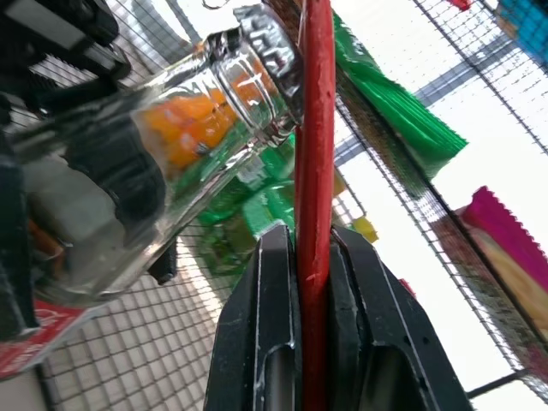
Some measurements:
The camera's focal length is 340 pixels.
Relative to the camera, is pixel (104, 390) nearer than pixel (277, 312)? (Y/N)

N

Tell me if pixel (485, 223) is beyond 90 mm from the camera. (Y/N)

Y

Quick one: depth of pixel (309, 78)?

It's 68 mm away.

How far does pixel (360, 325) lie from the point of view of this shot?

Approximately 62 mm.

Estimate depth: pixel (315, 199).

Close to 66 mm.

